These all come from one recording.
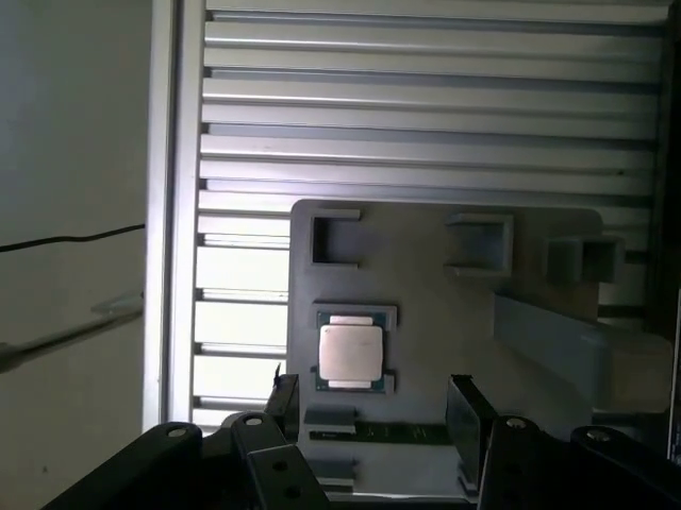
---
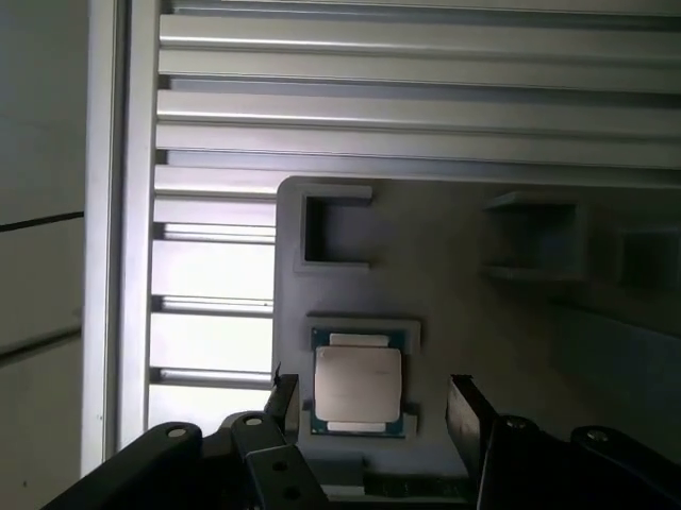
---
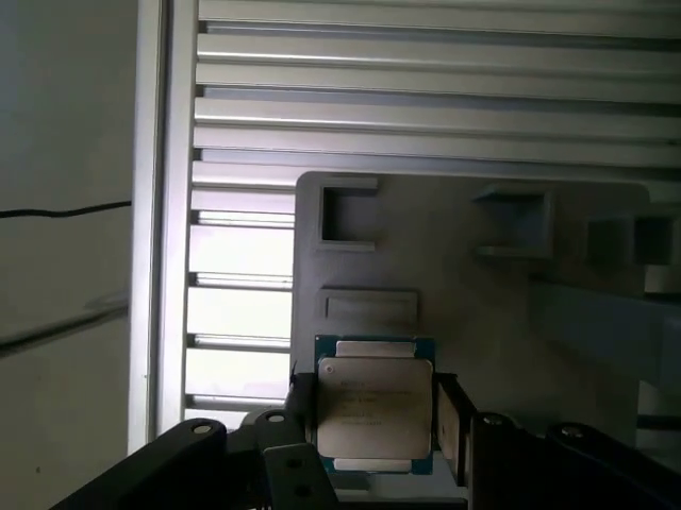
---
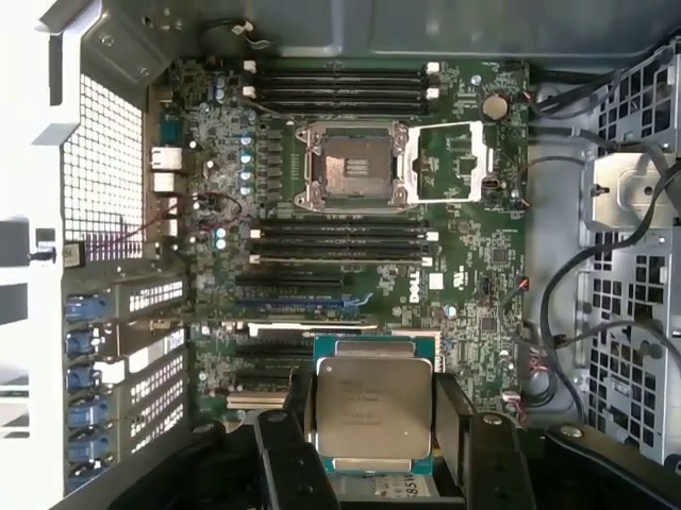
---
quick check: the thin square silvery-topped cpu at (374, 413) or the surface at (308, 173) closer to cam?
the thin square silvery-topped cpu at (374, 413)
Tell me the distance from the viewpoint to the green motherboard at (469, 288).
approx. 36 cm
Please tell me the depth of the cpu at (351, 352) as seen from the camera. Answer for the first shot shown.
approx. 28 cm
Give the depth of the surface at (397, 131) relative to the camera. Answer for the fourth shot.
approx. 35 cm
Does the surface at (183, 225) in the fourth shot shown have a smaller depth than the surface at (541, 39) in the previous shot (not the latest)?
no
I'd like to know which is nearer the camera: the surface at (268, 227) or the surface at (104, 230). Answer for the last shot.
the surface at (104, 230)
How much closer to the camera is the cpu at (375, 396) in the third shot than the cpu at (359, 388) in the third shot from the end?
5 cm
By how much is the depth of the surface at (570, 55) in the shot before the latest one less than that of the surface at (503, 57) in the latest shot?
9 cm
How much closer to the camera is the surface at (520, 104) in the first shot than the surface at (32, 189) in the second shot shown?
78 cm
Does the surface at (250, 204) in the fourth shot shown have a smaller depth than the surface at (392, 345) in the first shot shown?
no
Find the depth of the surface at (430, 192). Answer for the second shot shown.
approx. 22 cm
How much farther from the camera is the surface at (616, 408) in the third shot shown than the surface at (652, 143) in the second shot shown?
4 cm
